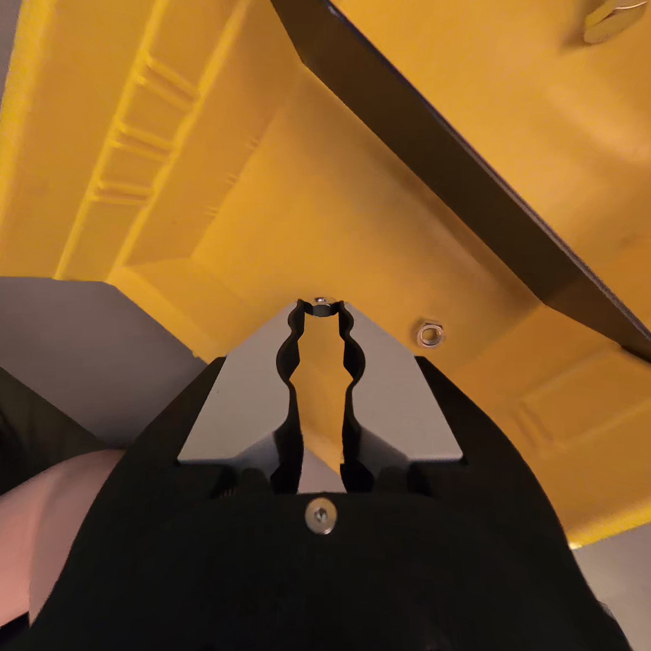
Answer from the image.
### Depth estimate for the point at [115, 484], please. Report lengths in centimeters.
5.8 cm

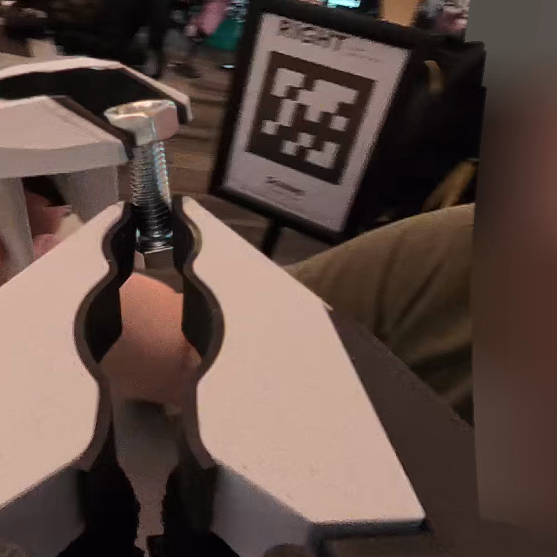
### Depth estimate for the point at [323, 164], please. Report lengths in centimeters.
82.1 cm

